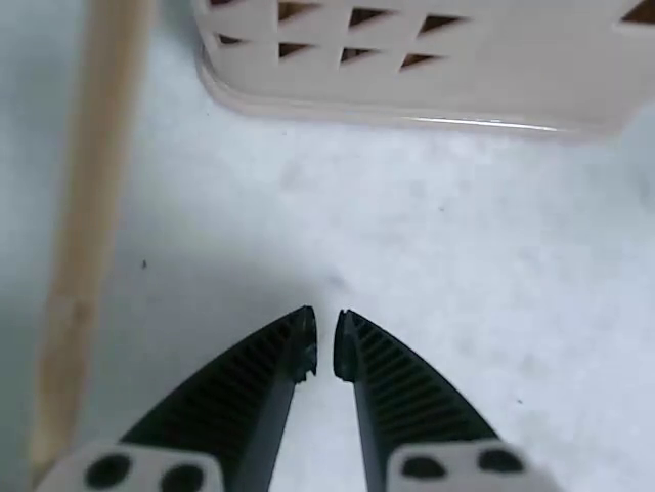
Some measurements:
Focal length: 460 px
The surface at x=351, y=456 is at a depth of 158 mm.
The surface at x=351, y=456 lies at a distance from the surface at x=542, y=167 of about 130 mm.
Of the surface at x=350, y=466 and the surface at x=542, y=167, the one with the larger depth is the surface at x=542, y=167.
